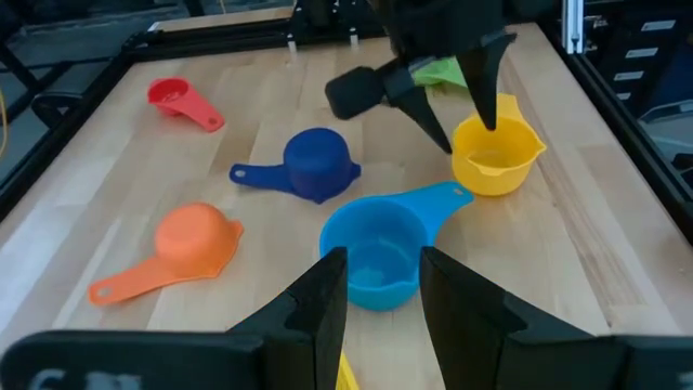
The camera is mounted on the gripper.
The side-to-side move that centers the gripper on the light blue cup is 2.0 centimeters to the right.
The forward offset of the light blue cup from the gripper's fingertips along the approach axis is 18.7 centimeters.
